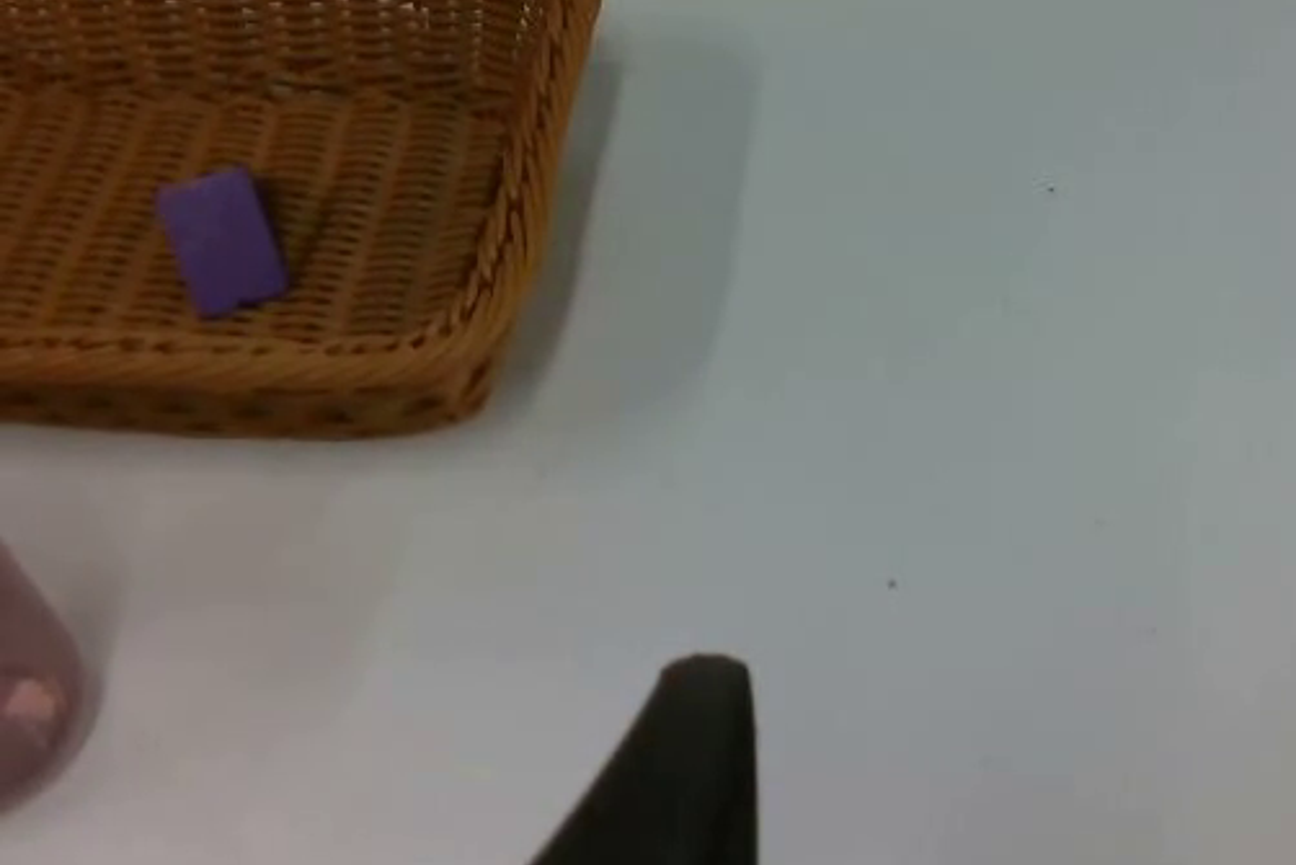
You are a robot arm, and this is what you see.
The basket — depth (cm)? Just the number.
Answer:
56.6
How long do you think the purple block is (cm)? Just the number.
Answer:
4.1
